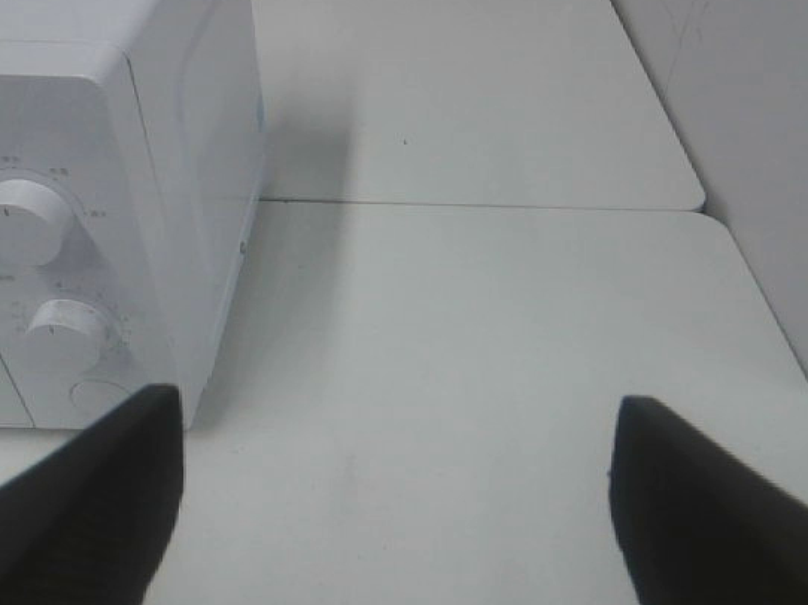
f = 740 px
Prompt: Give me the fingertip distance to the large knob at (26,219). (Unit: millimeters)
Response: My estimate: 255 millimeters.

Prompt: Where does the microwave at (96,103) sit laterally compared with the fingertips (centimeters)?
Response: Maybe 11.8 centimeters to the left.

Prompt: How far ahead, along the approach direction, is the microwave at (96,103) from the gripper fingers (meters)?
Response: Estimated 0.198 meters.

